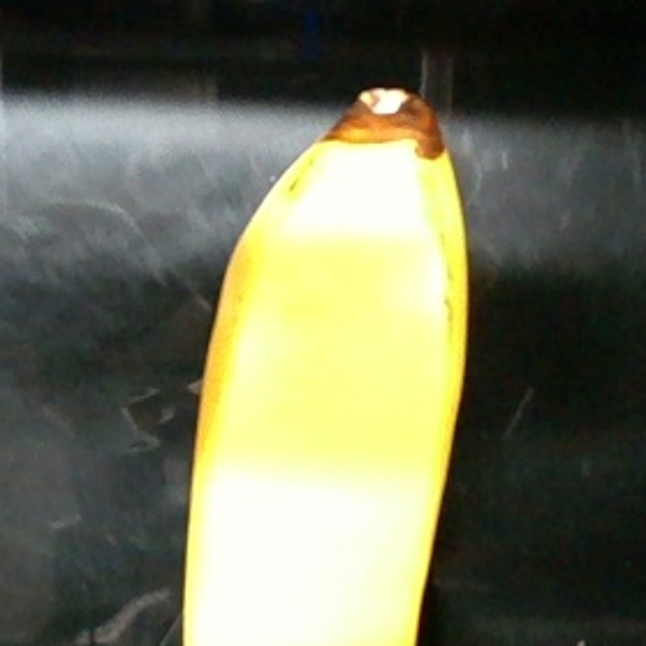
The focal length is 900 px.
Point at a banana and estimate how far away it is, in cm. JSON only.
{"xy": [334, 362], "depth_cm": 10.7}
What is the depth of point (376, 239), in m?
0.11
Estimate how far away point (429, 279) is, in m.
0.11
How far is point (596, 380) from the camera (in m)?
0.16
